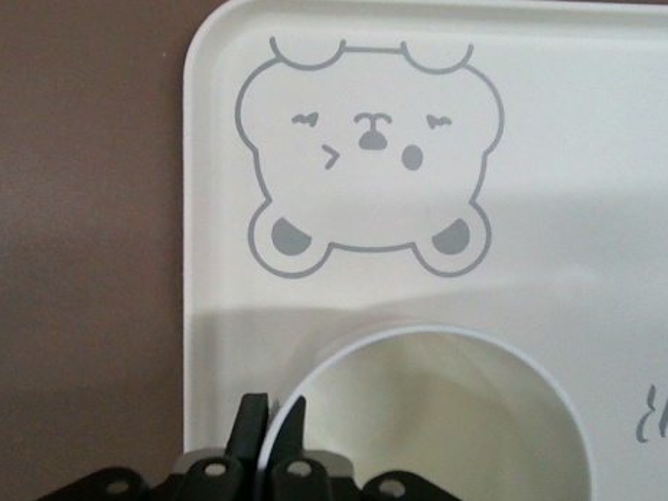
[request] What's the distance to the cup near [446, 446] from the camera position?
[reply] ~19.8 centimeters
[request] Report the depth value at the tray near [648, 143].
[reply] ~22.9 centimeters
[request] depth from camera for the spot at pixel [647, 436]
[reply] ~23.5 centimeters
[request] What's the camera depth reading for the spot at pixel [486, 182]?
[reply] ~22.1 centimeters
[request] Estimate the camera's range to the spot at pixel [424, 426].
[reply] ~20.6 centimeters
